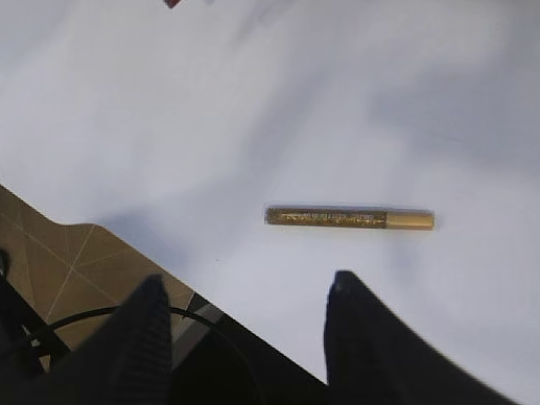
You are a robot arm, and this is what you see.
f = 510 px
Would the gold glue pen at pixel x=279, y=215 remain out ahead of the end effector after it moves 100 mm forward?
Yes.

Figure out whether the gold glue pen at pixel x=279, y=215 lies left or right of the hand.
right

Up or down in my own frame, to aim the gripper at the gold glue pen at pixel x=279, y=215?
Down.

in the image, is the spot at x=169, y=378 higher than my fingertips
No.

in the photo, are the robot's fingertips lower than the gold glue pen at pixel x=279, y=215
Yes.

